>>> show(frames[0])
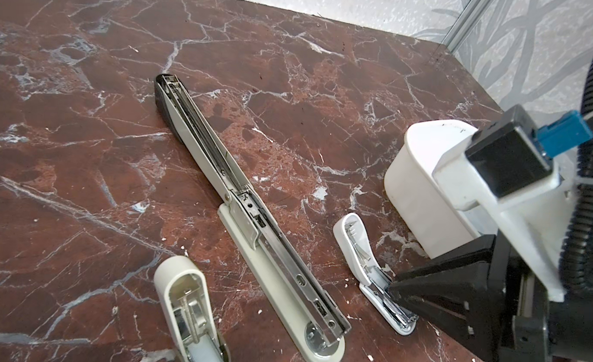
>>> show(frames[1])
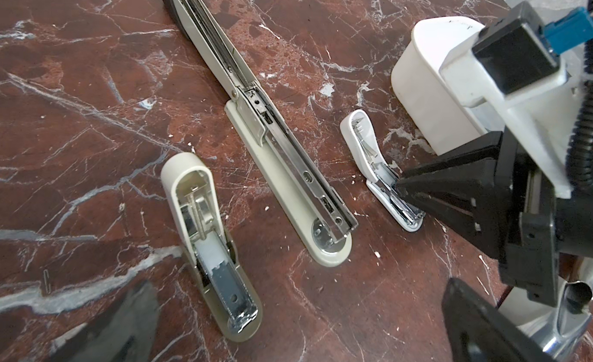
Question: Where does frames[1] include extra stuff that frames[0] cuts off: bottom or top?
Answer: Bottom

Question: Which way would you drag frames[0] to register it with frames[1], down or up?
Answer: Up

